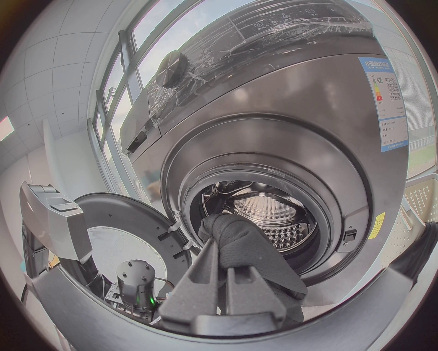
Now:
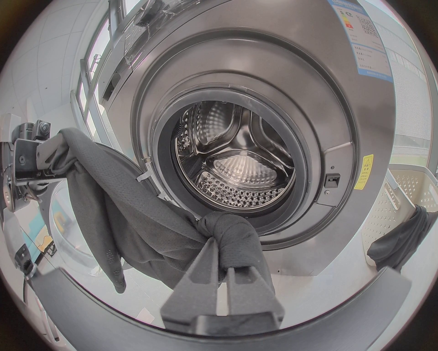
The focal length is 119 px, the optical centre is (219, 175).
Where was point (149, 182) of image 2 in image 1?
[179, 233]
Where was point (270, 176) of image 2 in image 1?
[290, 212]
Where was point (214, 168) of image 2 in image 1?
[235, 208]
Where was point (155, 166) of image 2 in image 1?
[185, 220]
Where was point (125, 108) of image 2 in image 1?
[153, 168]
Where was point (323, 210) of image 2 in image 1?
[342, 255]
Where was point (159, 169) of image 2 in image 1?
[189, 223]
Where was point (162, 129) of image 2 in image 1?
[195, 194]
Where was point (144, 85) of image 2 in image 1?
[174, 152]
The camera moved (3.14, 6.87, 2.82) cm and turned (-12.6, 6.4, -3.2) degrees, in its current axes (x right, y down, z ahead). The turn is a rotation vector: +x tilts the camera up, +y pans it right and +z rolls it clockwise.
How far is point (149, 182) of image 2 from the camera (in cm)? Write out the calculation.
In image 1: (179, 233)
Lens distortion: too large to triangulate
Depth by eye ≈ 30.0 cm
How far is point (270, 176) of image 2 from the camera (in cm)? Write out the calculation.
In image 1: (290, 212)
Lens distortion: too large to triangulate
Depth by eye ≈ 48.5 cm
